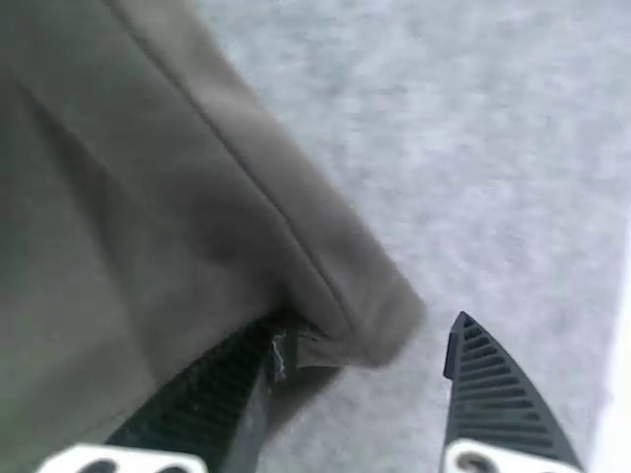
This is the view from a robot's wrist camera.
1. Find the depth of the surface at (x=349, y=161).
15.3 cm
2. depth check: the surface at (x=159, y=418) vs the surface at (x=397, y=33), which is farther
the surface at (x=397, y=33)
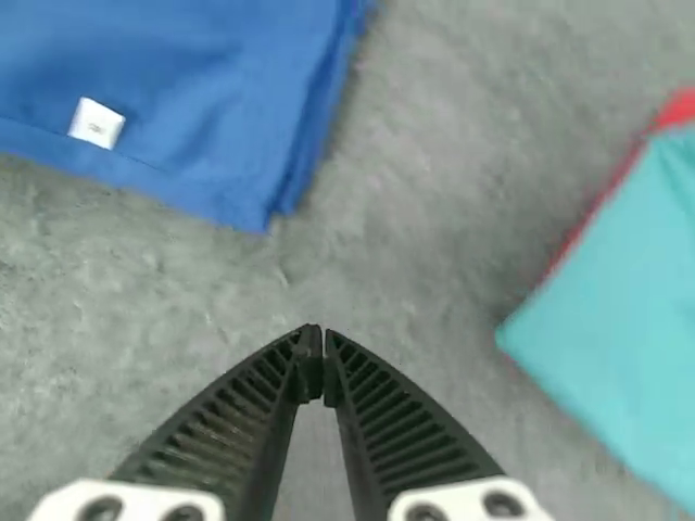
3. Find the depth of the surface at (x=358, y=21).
23.7 cm
